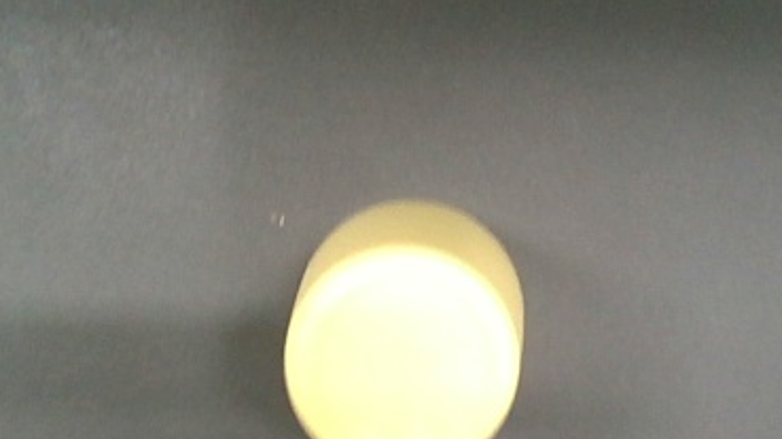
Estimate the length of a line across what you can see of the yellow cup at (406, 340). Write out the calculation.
Actual span ≈ 5.6 cm
Opposite edges: (287, 330), (522, 350)
Span in the image = √((522 - 287)² + (350 - 330)²) = 236 px
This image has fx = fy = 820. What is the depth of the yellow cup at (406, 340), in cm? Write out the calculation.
Distance from the camera = focal length × actual span / span in the image = 820 × 5.6 / 236 = 19.5 cm
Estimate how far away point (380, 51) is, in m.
0.269
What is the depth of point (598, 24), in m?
0.268
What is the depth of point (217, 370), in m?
0.278
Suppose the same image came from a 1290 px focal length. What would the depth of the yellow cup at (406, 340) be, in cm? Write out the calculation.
Distance from the camera = focal length × actual span / span in the image = 1290 × 5.6 / 236 = 30.6 cm
